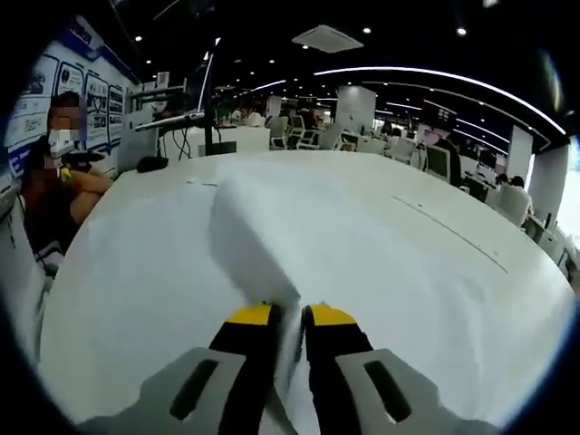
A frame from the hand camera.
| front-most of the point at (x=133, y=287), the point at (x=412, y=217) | The point at (x=133, y=287). |
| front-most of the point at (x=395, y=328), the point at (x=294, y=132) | The point at (x=395, y=328). |
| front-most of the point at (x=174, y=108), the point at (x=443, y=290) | The point at (x=443, y=290). |
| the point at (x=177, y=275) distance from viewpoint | 14 cm. |
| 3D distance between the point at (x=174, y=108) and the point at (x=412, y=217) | 502 cm. |
